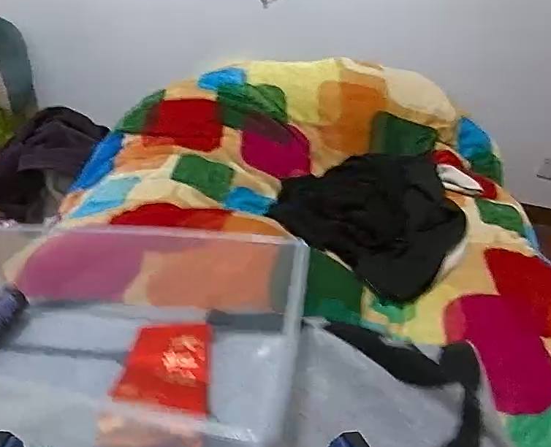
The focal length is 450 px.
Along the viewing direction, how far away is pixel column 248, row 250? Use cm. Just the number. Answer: 29.9
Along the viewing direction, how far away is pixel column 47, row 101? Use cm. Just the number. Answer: 177.1
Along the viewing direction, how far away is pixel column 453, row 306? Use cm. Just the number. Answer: 53.1
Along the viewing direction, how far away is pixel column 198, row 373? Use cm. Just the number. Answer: 26.2
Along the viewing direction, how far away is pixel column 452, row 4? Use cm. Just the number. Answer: 147.6
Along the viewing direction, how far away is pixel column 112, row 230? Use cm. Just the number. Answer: 30.3
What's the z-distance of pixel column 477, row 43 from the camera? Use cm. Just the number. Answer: 153.9
